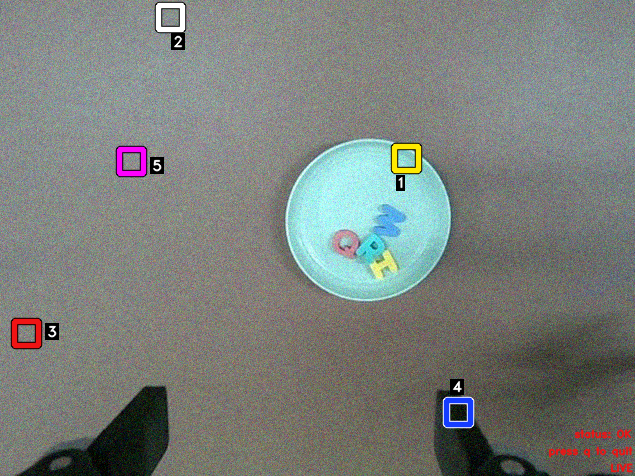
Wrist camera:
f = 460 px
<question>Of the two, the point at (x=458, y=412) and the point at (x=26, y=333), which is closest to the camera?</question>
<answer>point at (x=458, y=412)</answer>
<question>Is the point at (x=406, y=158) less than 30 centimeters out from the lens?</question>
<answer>no</answer>
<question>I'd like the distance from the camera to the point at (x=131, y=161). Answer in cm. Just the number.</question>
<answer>55.0</answer>
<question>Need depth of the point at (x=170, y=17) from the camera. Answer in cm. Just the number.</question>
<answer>51.3</answer>
